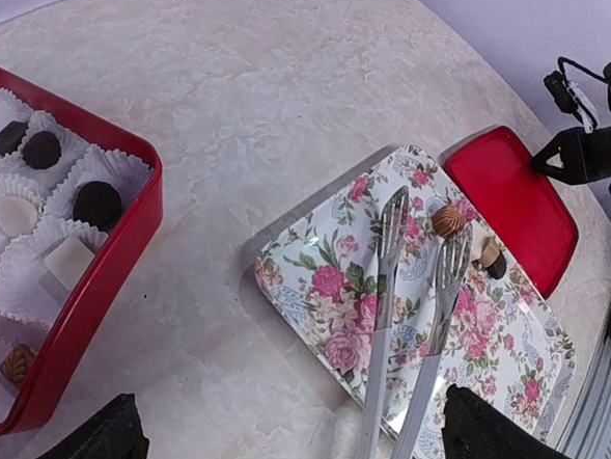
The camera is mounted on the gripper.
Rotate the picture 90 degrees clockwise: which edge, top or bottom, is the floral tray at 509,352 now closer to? bottom
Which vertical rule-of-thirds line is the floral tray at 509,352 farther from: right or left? left
